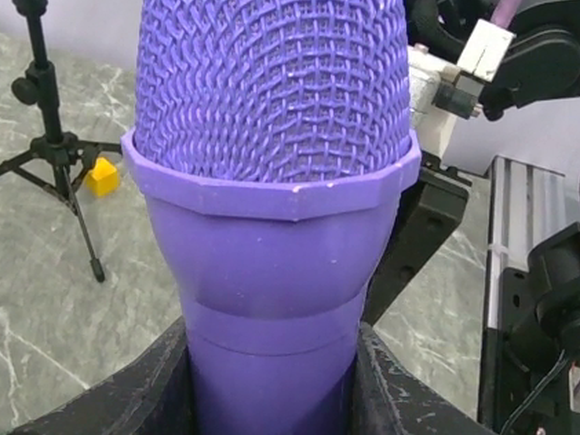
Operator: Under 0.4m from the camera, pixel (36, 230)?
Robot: Nope
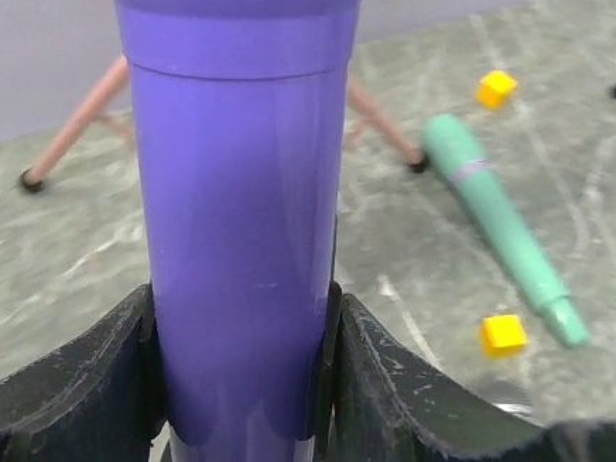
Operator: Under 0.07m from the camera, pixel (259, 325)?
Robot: Nope
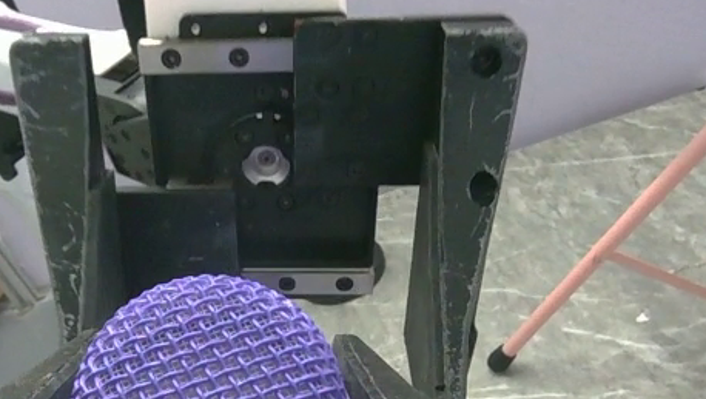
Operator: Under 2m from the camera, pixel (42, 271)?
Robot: Yep
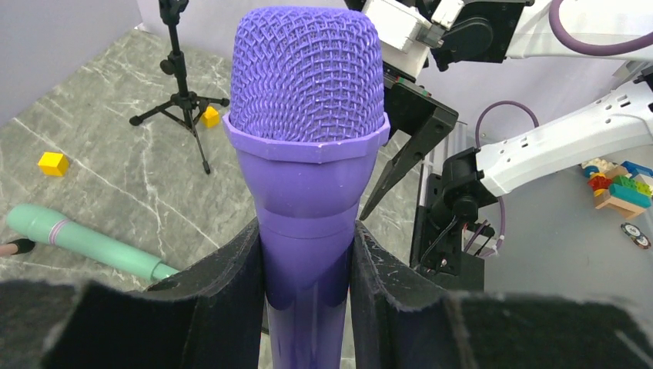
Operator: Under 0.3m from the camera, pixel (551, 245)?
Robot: Nope
